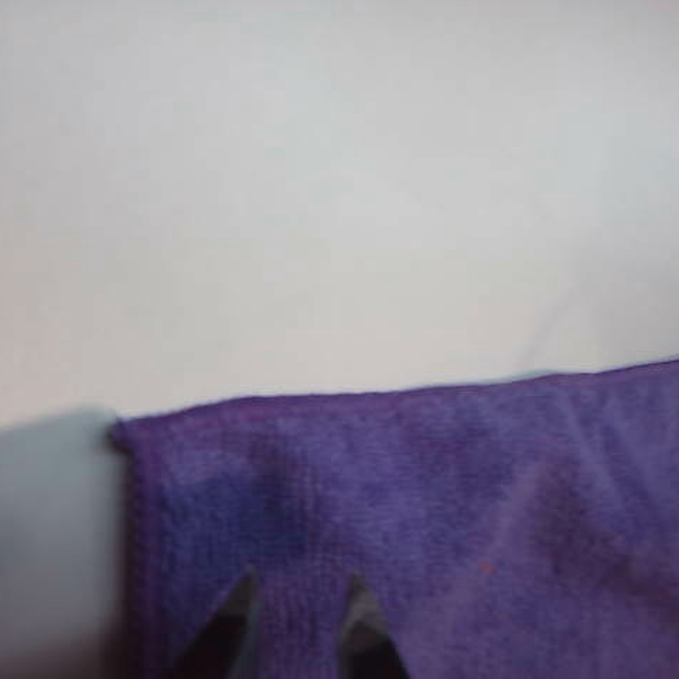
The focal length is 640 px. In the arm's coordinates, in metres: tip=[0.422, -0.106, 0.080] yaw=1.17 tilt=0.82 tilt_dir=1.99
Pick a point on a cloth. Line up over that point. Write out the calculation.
Cloth: at (572, 524)
Spot straight below the gripper: (207, 545)
Offset right in the picture ≈ 0.113 m
Offset up in the picture ≈ -0.008 m (measured in the arm's xy plane; from this camera angle, the point appears above the landing spot)
Picture right, in the arm's axes = (cos(yaw), sin(yaw)) = (cos(1.17), sin(1.17)) = (0.390, 0.921)
Picture up, in the arm's axes = (-sin(yaw), cos(yaw)) = (-0.921, 0.390)
Move = offset right × picture right + offset up × picture up = 0.113 × (0.390, 0.921) + (-0.008) × (-0.921, 0.390) = (0.051, 0.101) m
Goal = tip + move = (0.422, -0.106) + (0.051, 0.101) = (0.473, -0.005) m
Distance to move = √(0.051² + 0.101²) = 0.113 m
Lined up to begin with (within 0.02 m)? 0.113 ≥ 0.02, so no
